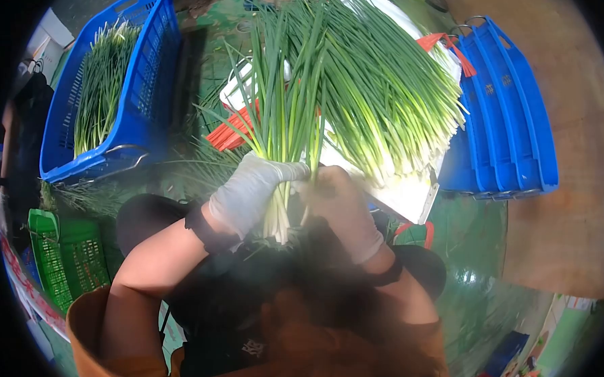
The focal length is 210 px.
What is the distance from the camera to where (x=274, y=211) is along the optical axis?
270 mm

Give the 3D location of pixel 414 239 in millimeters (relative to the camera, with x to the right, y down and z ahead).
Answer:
(467, 216, 758)

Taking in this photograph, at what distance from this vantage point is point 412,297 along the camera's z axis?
23.1 cm

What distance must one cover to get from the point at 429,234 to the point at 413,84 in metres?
0.644

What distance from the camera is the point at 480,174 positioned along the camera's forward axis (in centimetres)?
47.3

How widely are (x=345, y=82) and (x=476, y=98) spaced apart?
0.508 m

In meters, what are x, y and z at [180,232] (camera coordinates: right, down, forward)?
(-0.140, 0.050, 0.205)

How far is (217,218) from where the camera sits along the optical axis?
0.214m

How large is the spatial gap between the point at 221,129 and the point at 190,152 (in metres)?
0.457

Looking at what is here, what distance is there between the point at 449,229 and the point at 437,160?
0.676 m

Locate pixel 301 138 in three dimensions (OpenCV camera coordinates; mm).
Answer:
(-1, -66, 271)

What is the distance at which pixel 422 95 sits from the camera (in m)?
0.364

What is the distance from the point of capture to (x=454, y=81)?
0.435 meters

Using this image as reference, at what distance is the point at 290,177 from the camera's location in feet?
0.811

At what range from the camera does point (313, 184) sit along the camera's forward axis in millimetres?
270

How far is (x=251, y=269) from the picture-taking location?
1.145 feet
